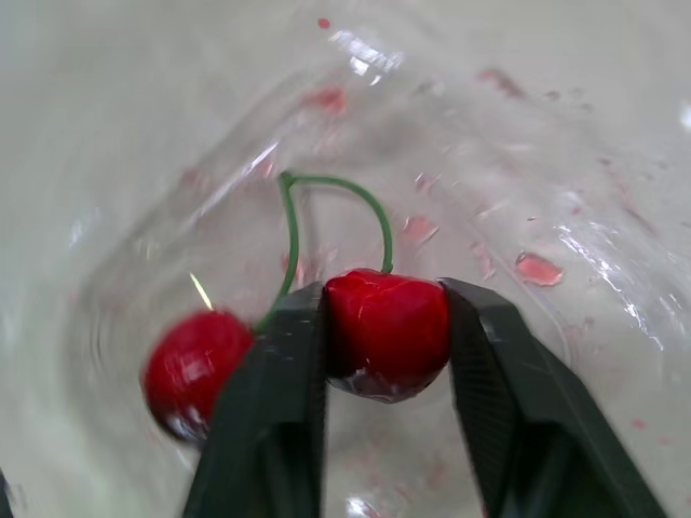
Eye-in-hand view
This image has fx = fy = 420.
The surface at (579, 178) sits 10.4 centimeters from the camera.
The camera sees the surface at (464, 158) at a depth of 10.9 centimeters.
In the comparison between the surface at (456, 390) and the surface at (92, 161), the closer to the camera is the surface at (456, 390).
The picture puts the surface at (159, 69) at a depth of 11.4 centimeters.
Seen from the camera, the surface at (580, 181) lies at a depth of 10.4 centimeters.
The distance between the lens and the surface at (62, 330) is 11.8 centimeters.
